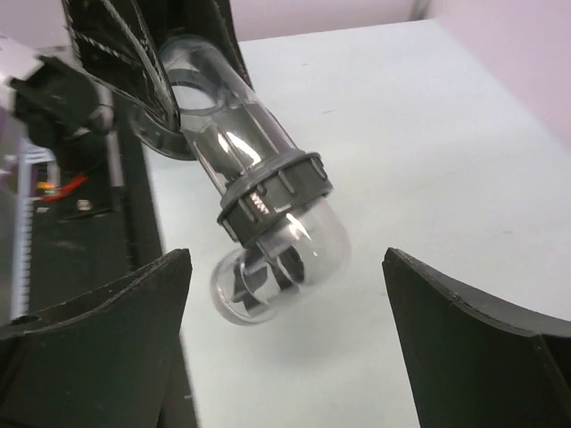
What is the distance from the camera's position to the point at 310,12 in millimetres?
760

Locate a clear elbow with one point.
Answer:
(290,254)

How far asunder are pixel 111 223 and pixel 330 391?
34.3cm

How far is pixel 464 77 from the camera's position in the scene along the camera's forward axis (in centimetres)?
70.5

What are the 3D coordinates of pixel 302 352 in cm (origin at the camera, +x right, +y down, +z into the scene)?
(1.5, 15.3, 39.1)

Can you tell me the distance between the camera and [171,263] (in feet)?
0.41

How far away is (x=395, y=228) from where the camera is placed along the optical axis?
1.609 feet

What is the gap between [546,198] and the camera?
54.3cm

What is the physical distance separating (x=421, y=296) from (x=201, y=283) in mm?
357

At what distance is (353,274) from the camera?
447 mm

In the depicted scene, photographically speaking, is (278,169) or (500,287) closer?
(278,169)

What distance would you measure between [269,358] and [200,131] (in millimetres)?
285

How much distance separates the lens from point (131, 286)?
0.328 feet

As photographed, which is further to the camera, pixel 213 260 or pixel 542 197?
pixel 542 197

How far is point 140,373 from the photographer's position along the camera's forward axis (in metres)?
0.10

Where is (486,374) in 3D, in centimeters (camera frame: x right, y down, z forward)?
(4.1, 3.3, 7.2)

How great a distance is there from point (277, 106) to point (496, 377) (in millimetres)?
593

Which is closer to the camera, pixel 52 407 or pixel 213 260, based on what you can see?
pixel 52 407
